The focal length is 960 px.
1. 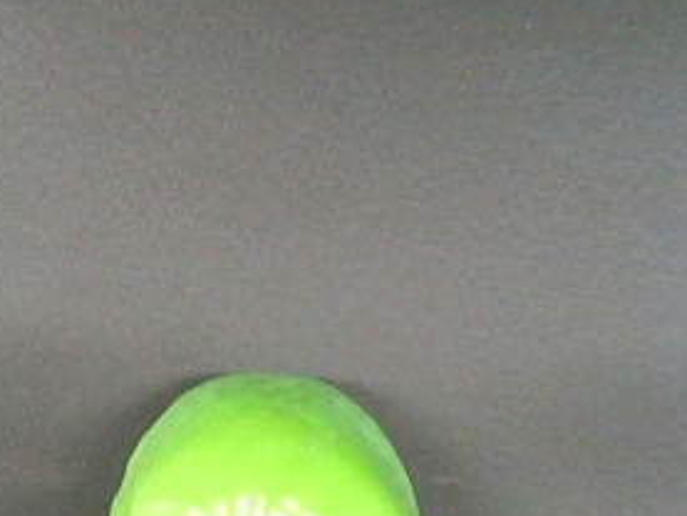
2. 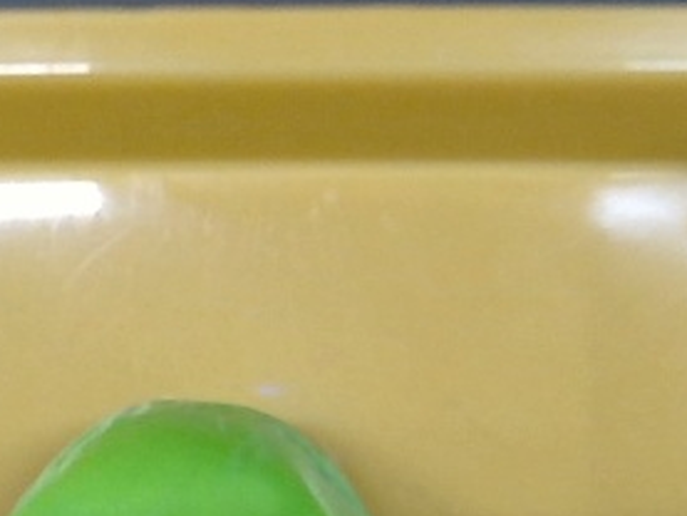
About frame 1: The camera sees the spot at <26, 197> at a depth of 0.244 m.
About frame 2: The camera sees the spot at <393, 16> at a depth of 0.192 m.
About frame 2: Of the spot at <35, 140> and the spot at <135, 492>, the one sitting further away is the spot at <35, 140>.
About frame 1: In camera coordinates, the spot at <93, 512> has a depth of 0.249 m.
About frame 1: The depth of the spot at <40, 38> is 0.242 m.
